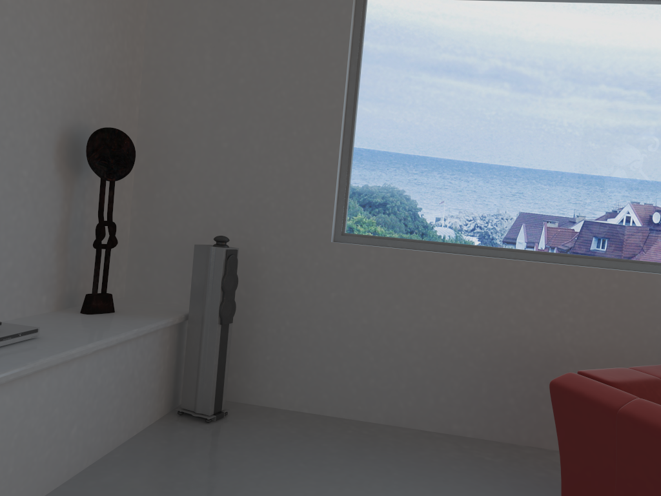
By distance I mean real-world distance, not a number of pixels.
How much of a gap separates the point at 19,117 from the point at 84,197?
28.7 inches

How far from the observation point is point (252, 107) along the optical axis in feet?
13.2

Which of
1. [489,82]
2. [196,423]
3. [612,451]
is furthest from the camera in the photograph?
[489,82]

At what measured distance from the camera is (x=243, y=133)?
13.2 ft

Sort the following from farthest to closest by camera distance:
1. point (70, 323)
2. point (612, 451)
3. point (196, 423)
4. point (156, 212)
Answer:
point (156, 212), point (196, 423), point (70, 323), point (612, 451)

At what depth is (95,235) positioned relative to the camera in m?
3.77

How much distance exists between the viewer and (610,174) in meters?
3.73

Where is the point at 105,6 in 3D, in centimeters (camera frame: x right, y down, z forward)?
(-143, -153, 364)

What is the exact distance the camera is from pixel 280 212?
13.1 ft

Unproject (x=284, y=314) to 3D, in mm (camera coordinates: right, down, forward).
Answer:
(-318, 467, 3999)

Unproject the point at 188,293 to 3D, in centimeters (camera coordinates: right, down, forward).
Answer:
(-103, 33, 412)

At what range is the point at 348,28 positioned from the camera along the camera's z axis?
388 cm

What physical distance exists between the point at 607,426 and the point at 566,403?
0.20m

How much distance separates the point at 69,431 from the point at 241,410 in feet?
4.59

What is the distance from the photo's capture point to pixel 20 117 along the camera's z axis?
301 cm

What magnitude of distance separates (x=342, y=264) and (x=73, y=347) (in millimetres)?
1842

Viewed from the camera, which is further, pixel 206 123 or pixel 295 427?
pixel 206 123

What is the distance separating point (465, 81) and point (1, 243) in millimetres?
2981

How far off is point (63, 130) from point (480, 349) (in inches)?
115

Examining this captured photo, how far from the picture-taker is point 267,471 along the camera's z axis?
301 cm

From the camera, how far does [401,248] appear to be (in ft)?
13.0

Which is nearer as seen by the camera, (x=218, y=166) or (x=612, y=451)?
(x=612, y=451)

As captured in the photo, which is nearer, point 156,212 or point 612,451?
point 612,451
